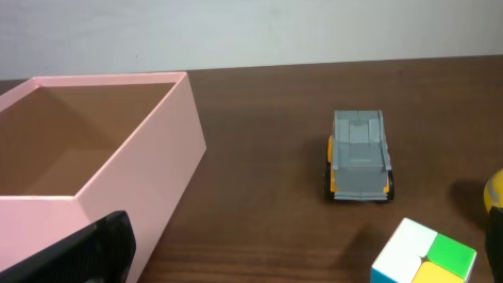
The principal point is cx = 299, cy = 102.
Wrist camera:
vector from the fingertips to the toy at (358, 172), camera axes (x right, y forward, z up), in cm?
(4.9, 19.2, -2.3)
